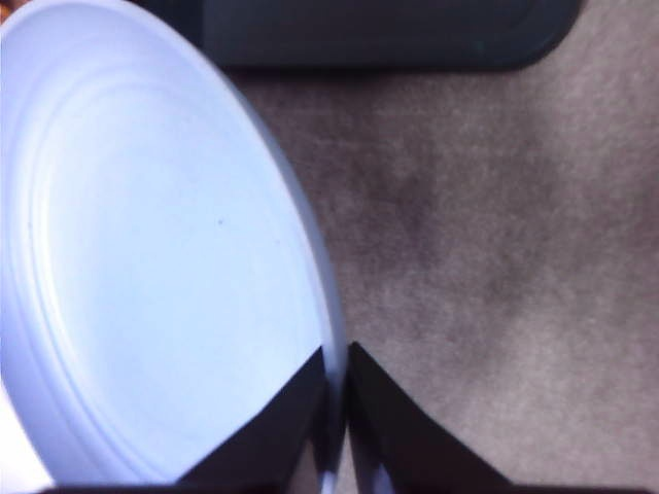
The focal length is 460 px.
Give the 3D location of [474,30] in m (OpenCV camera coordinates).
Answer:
(0.052, -0.082, 0.178)

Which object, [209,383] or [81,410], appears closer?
[209,383]

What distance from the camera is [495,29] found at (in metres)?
0.174

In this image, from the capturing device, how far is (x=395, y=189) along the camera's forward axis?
7.82 inches

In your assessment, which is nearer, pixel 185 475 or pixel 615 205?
pixel 185 475

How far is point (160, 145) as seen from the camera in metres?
0.149

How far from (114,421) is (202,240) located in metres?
0.101

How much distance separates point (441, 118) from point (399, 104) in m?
0.020

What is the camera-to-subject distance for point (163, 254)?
0.540 feet

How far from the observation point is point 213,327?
157 millimetres

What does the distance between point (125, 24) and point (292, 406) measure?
11.2 cm

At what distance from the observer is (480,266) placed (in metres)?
0.180

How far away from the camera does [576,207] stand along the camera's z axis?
164 millimetres

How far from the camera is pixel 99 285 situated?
0.631 ft

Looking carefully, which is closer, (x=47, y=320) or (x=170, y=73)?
(x=170, y=73)

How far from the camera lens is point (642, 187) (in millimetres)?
154

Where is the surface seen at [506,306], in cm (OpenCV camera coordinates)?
(6.3, 2.3, 17.5)

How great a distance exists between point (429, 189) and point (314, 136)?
64mm

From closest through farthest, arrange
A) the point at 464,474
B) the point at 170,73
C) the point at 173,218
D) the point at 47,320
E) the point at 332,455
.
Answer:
the point at 464,474
the point at 332,455
the point at 170,73
the point at 173,218
the point at 47,320

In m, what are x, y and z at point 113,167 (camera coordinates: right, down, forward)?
(-0.080, -0.028, 0.167)

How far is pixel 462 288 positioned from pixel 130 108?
0.135 meters

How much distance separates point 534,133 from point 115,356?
0.187m

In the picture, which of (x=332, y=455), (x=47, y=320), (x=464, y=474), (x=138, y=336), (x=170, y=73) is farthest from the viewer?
(x=47, y=320)
